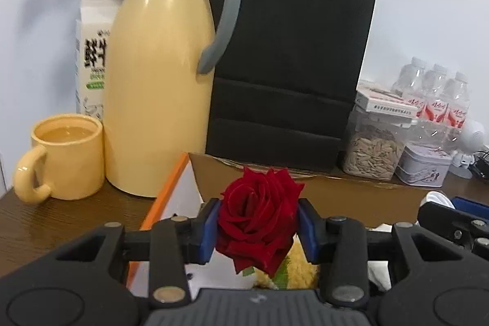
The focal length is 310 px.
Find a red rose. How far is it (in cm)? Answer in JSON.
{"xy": [257, 215], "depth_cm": 13.0}
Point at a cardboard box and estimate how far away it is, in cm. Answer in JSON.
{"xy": [199, 177], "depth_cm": 34.6}
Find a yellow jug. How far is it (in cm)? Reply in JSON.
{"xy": [164, 53], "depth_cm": 30.3}
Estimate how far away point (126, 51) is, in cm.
30.0
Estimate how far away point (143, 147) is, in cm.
33.2
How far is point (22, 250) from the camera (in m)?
0.218
